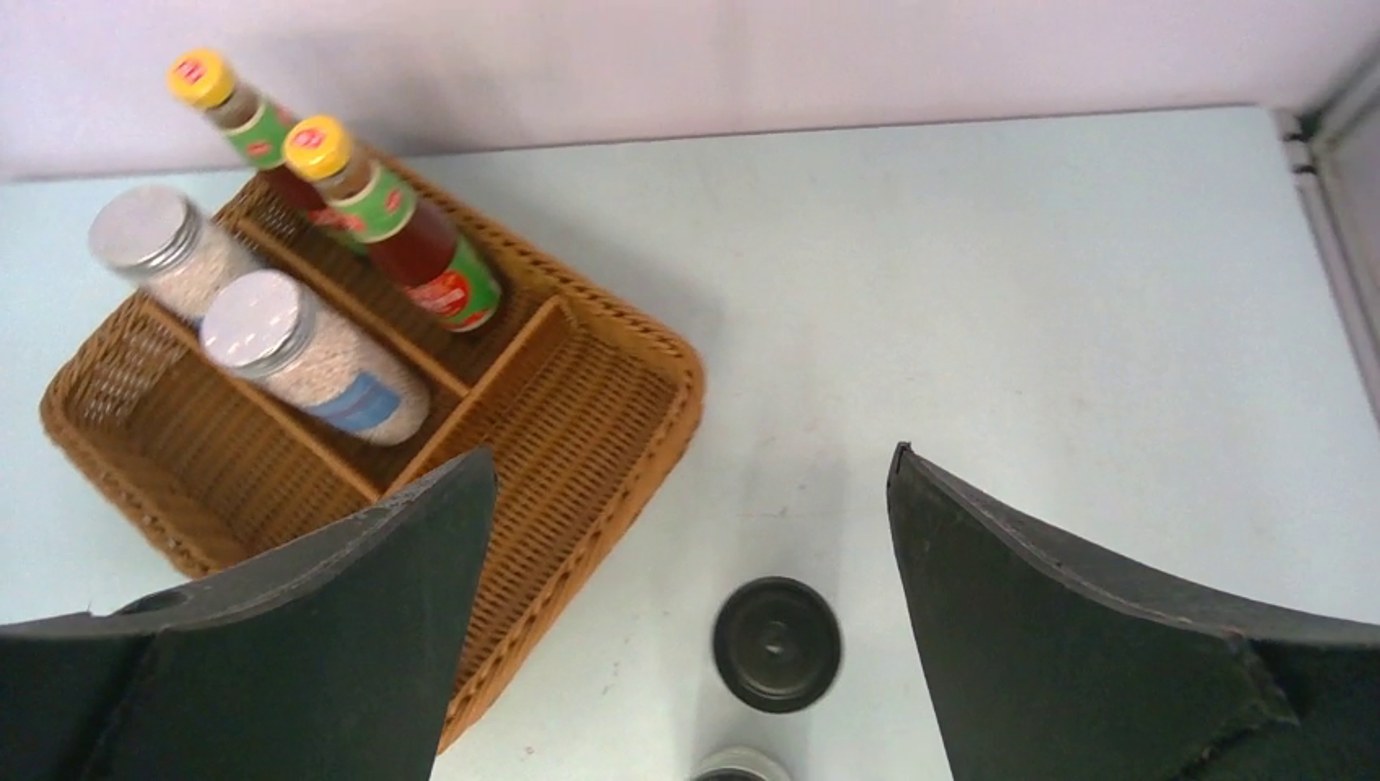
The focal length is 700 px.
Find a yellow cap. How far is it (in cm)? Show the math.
Position in the image: (199, 74)
Opposite edges: (179, 57), (223, 101)
Size in the image = √((223 − 179)² + (101 − 57)²) = 62 px
Physical size ≈ 3.4 cm
Distance = focal length × physical size / size in the image = 700 × 3.4 / 62 = 38.4 cm
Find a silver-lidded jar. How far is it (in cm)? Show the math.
Position in the image: (155, 239)
Opposite edges: (140, 286), (203, 213)
Size in the image = √((203 − 140)² + (286 − 213)²) = 96 px
Physical size ≈ 5.6 cm
Distance = focal length × physical size / size in the image = 700 × 5.6 / 96 = 40.8 cm
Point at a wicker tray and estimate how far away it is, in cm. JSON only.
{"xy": [567, 389], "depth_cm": 49.9}
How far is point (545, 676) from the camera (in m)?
0.437
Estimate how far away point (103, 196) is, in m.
0.635
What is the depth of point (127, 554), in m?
0.503
